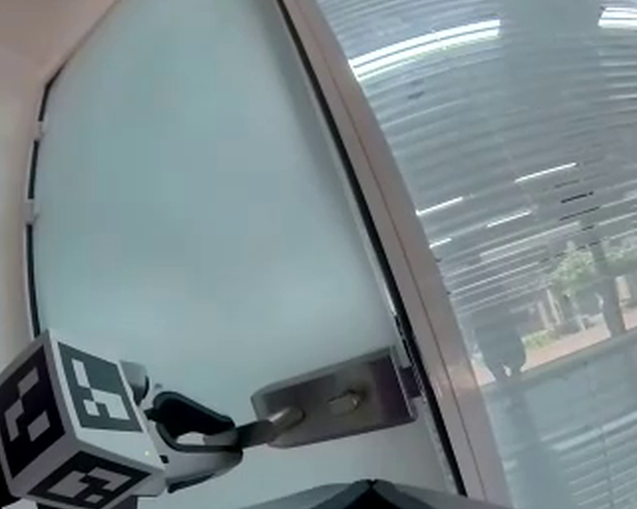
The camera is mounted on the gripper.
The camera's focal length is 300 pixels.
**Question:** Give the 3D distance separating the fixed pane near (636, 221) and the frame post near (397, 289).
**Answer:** 13.7 inches

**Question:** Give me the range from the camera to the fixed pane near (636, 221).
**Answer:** 11.0 inches

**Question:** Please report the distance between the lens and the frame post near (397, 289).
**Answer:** 14.4 inches

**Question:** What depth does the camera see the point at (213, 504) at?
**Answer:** 15.6 inches

